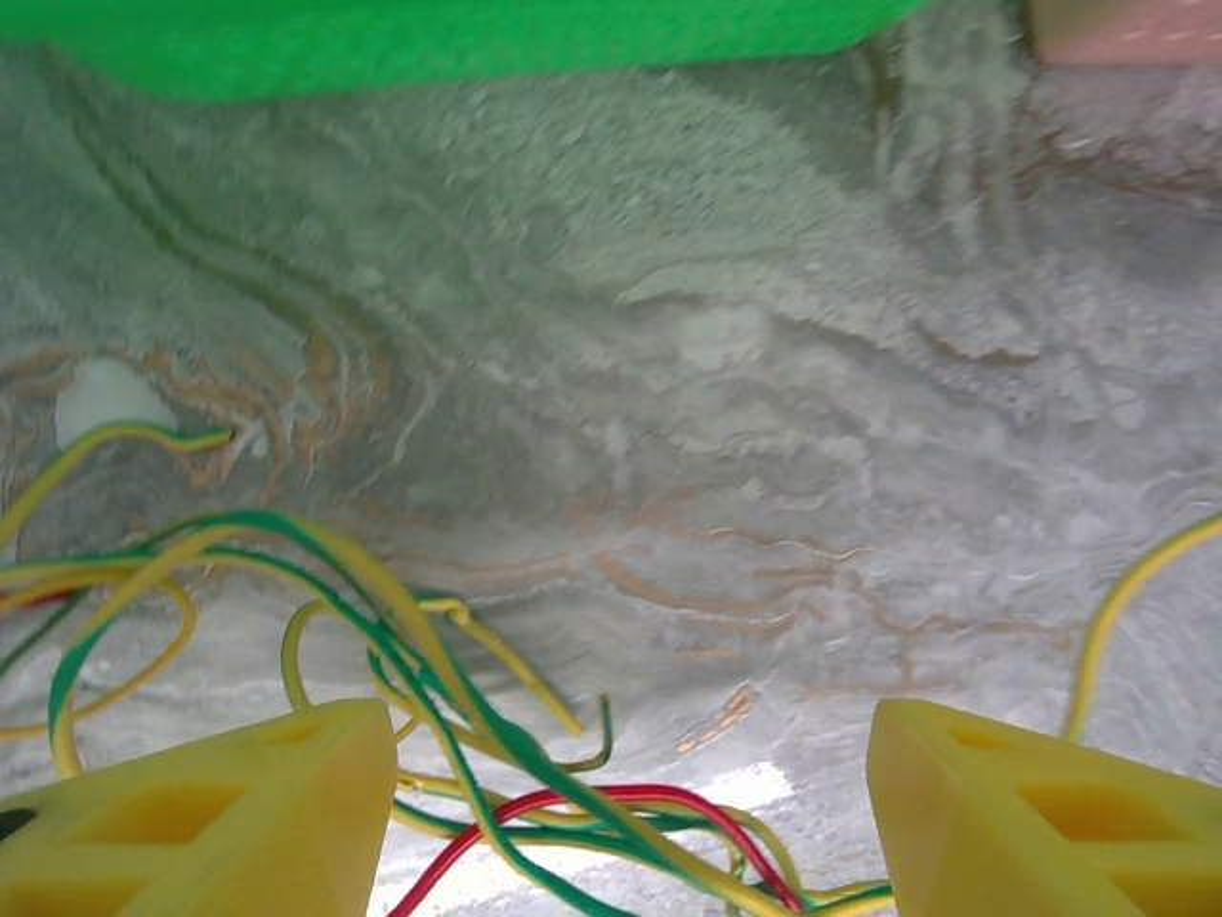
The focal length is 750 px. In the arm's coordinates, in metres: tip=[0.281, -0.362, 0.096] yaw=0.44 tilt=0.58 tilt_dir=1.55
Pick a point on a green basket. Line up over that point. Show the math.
Green basket: at (316, 56)
Spot straight below the gripper: (532, 639)
Gap right in the image: about -0.045 m
Gap up in the image: about 0.111 m
Image right, in the arm's axes = (cos(yaw), sin(yaw)) = (cos(0.44), sin(0.44)) = (0.905, 0.426)
Image up, in the arm's axes = (-sin(yaw), cos(yaw)) = (-0.426, 0.905)
Move = gap right * image right + gap up * image up = -0.045 * (0.905, 0.426) + 0.111 * (-0.426, 0.905) = (-0.088, 0.081) m
Goal = tip + move = (0.281, -0.362) + (-0.088, 0.081) = (0.193, -0.281) m
Length of the move = sqrt((-0.088)^2 + 0.081^2) = 0.120 m
Already lined up (within 0.02 m)? 0.120 >= 0.02, so no
